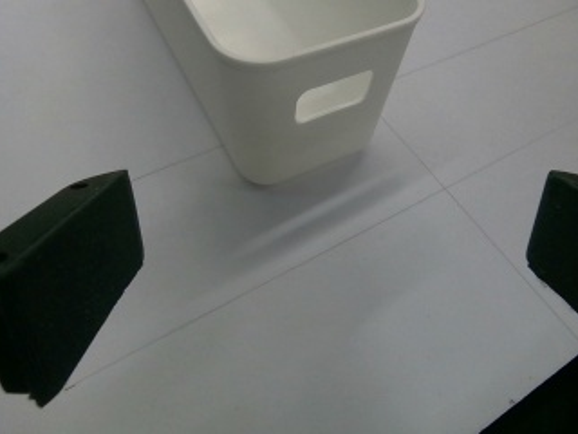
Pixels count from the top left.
The spot at pixel <512, 246> lies at roughly 213 mm from the camera.
The z-distance from the camera to the spot at pixel <289, 358> is 182 mm.
For the spot at pixel <466, 60> versus the spot at pixel <237, 125>, closer to the camera is the spot at pixel <237, 125>.
The spot at pixel <244, 156> sits 205 mm from the camera.
The estimated depth of the spot at pixel <575, 134> from the camera is 256 mm.
The camera is separated from the spot at pixel <311, 172> by 236 mm.
